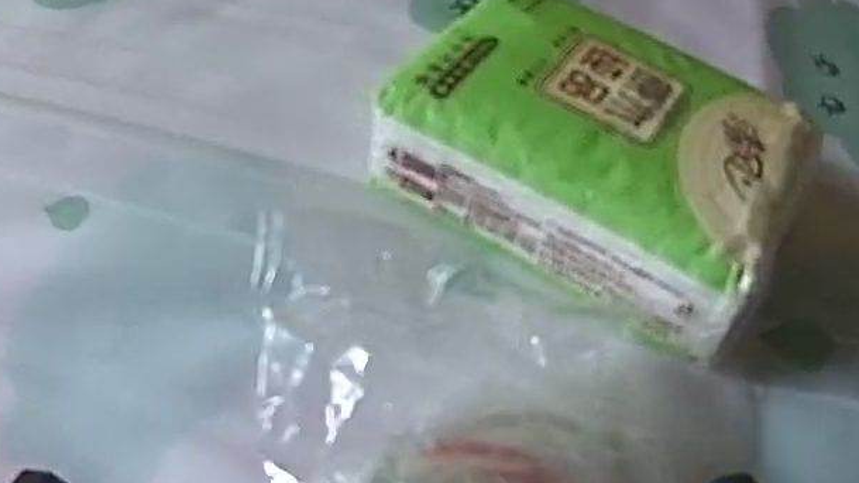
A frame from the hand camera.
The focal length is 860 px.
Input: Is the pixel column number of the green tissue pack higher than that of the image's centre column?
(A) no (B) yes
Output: B
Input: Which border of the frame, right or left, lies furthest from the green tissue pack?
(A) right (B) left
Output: B
